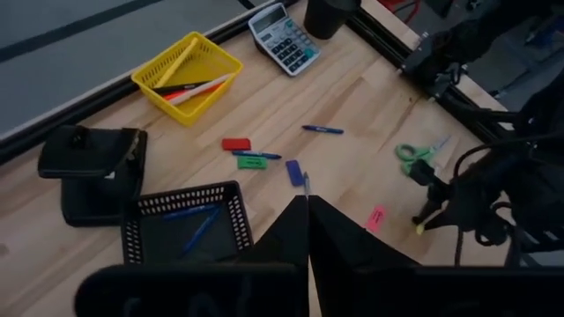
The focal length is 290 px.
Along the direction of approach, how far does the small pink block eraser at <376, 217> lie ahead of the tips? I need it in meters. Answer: ~0.359 meters
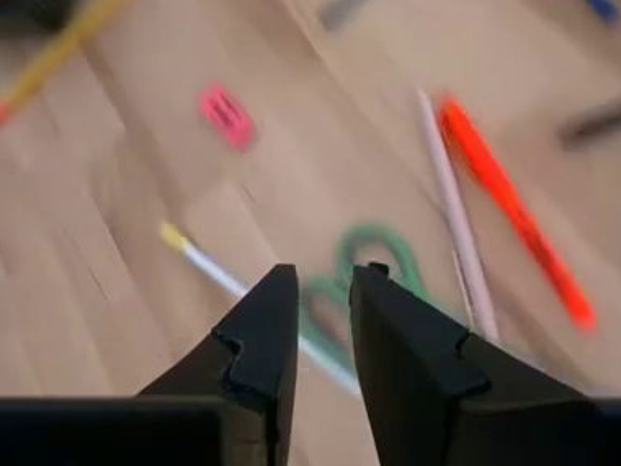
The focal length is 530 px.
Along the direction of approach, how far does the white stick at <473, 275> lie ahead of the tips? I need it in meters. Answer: ~0.148 meters
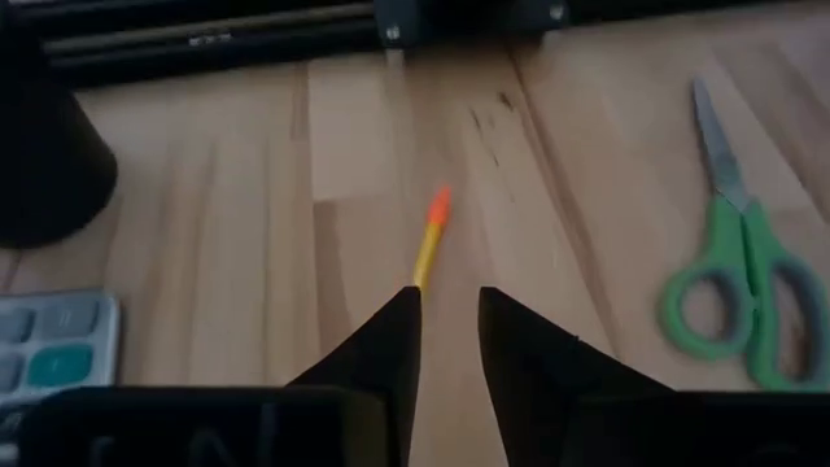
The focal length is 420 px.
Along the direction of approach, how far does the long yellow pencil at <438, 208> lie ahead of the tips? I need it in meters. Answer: ~0.129 meters
